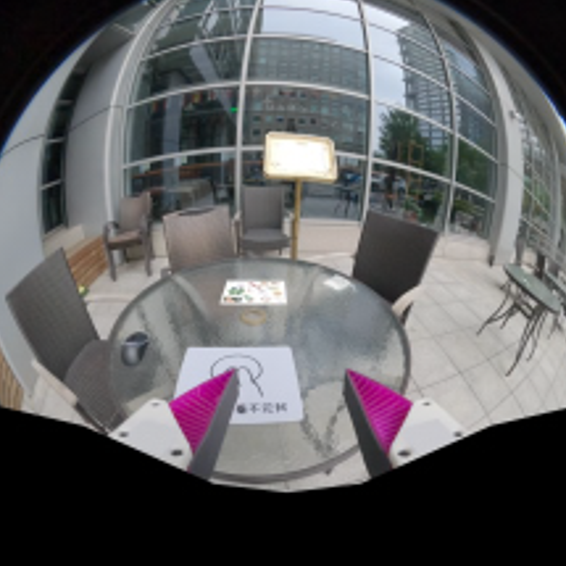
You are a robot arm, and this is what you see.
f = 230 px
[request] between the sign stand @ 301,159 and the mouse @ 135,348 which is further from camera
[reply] It would be the sign stand.
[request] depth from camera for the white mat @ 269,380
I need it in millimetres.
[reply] It's about 468 millimetres away.
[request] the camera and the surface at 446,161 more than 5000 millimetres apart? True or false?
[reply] False.
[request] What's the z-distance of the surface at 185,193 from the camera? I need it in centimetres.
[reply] 288.9 centimetres, roughly.
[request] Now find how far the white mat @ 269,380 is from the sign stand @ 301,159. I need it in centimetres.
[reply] Roughly 120.7 centimetres in a straight line.
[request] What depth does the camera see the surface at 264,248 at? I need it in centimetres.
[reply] It's roughly 234.4 centimetres from the lens.
